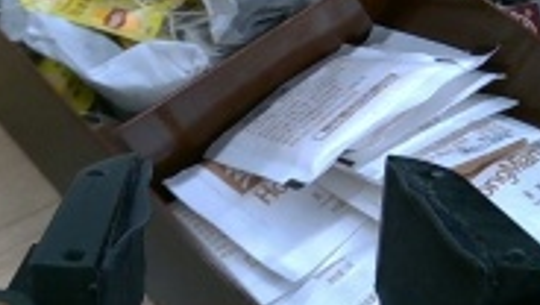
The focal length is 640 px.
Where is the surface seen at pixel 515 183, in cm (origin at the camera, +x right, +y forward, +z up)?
(6.7, 18.4, -0.9)

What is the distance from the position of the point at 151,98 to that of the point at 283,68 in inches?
1.95

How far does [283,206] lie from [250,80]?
0.038 meters

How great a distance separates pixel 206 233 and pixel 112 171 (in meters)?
0.088

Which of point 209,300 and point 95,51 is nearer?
point 209,300

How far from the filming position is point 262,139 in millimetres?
186

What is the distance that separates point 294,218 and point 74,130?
0.066 m

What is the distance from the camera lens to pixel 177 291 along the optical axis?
0.159 metres

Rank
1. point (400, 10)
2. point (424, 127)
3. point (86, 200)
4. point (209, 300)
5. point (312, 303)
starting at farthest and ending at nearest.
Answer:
point (400, 10) → point (424, 127) → point (312, 303) → point (209, 300) → point (86, 200)

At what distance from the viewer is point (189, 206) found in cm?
17.9

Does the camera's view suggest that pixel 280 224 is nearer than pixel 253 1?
Yes

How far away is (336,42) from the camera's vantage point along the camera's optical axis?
0.713 ft

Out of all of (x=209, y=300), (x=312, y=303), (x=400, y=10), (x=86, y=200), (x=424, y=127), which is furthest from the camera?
(x=400, y=10)

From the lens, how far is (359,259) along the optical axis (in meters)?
0.175

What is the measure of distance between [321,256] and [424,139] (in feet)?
0.152

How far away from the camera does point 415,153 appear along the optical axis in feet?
0.601

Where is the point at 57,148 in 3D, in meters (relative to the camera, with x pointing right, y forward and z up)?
(-0.058, 0.170, 0.001)

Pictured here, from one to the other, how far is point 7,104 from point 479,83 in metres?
0.144

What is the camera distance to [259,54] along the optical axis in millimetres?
183

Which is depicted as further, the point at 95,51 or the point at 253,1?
the point at 253,1

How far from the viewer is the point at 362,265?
17.4 cm

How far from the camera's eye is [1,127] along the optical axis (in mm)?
210

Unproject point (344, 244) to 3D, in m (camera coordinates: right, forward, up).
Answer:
(0.020, 0.178, -0.026)
